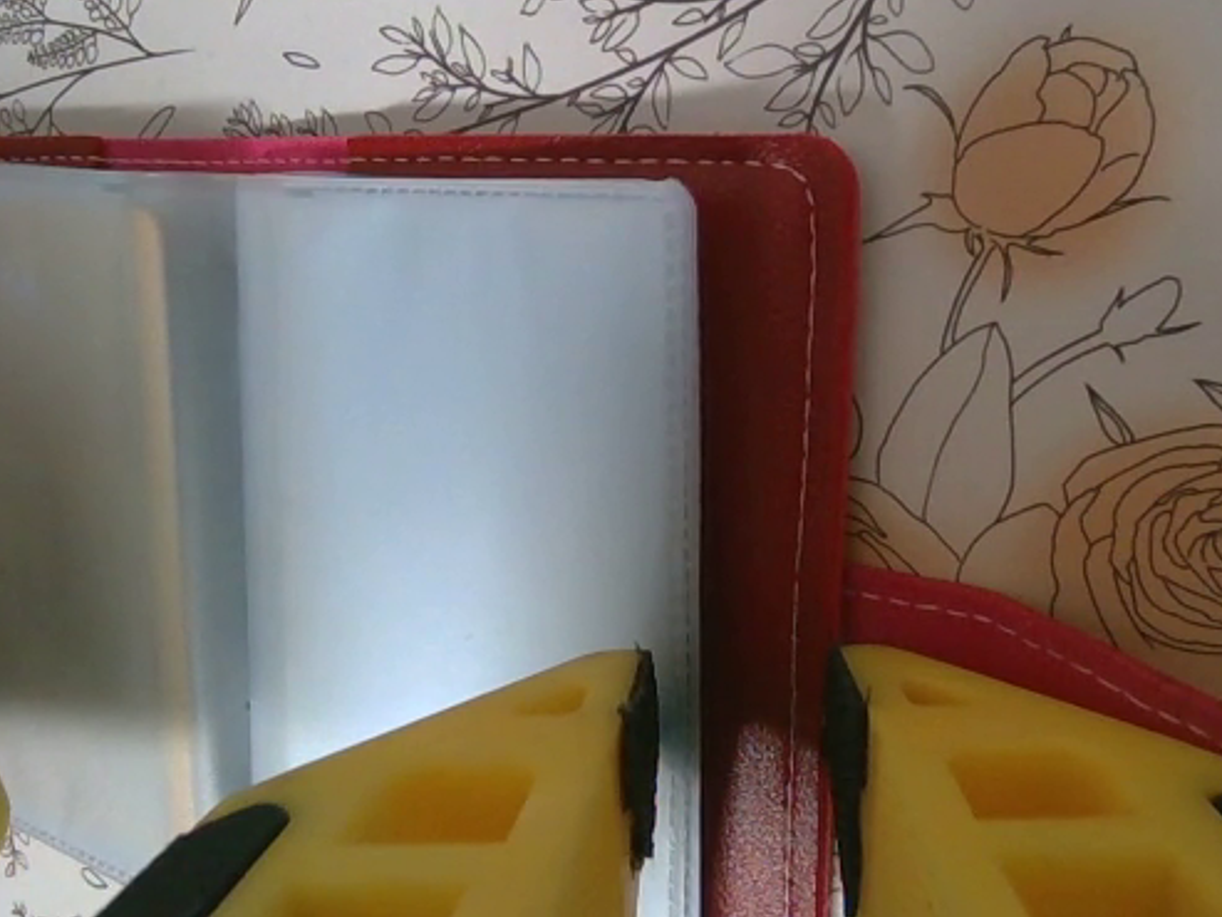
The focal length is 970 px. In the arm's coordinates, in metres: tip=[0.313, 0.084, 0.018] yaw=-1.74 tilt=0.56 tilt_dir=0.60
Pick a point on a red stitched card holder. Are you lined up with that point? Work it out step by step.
Red stitched card holder: pixel (767, 375)
Going straight down, the gripper lands at: (761, 674)
Gap right in the image: about 0.002 m
Gap up in the image: about 0.031 m
Image right, in the arm's axes = (cos(yaw), sin(yaw)) = (cos(-1.74), sin(-1.74)) = (-0.168, -0.986)
Image up, in the arm's axes = (-sin(yaw), cos(yaw)) = (0.986, -0.168)
Move = gap right * image right + gap up * image up = 0.002 * (-0.168, -0.986) + 0.031 * (0.986, -0.168) = (0.030, -0.007) m
Goal = tip + move = (0.313, 0.084) + (0.030, -0.007) = (0.343, 0.077) m
Length of the move = sqrt(0.030^2 + (-0.007)^2) = 0.031 m
Lined up (within 0.02 m)? 0.031 >= 0.02, so no
